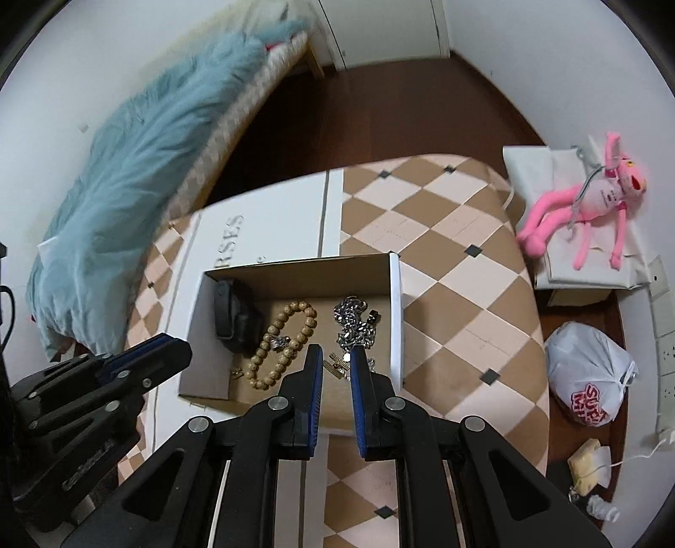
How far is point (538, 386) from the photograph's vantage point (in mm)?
159

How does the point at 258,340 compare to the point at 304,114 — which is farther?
the point at 304,114

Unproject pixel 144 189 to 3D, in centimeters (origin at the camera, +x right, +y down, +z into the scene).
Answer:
(-37.4, -19.1, 38.1)

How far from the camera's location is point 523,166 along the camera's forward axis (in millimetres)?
505

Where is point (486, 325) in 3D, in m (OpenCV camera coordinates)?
(0.131, 0.033, 0.197)

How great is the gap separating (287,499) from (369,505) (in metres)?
0.08

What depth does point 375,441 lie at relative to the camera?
64 mm

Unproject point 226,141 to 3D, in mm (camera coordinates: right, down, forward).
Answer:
(-306, -408, 602)

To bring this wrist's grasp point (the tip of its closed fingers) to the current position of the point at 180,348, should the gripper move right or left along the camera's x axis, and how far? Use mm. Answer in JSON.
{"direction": "left", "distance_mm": 93}

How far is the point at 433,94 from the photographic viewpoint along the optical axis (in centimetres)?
107.6

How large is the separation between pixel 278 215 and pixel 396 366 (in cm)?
25.3

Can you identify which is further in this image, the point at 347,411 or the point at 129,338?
the point at 129,338

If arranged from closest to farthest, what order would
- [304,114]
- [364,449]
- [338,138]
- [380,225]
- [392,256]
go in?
[364,449] → [392,256] → [380,225] → [338,138] → [304,114]

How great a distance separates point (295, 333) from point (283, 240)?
11.6 centimetres

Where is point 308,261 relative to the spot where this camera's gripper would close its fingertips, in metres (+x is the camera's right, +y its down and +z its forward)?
(-0.021, -0.056, 0.065)

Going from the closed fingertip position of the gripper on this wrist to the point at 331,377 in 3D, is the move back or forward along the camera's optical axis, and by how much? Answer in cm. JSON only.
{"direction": "forward", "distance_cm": 9.1}

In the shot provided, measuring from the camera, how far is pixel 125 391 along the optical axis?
8.2cm

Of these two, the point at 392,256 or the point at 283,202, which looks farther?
the point at 283,202

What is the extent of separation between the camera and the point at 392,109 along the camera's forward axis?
1086 millimetres

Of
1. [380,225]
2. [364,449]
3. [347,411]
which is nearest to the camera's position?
[364,449]

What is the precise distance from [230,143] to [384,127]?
29.41 inches

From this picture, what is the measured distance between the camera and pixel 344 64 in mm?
1509

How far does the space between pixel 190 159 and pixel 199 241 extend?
0.30 m

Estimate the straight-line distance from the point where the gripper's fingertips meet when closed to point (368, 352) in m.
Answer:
0.10

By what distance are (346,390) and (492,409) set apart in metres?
0.13

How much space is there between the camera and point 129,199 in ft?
1.16

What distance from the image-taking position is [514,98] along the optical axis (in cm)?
75.7
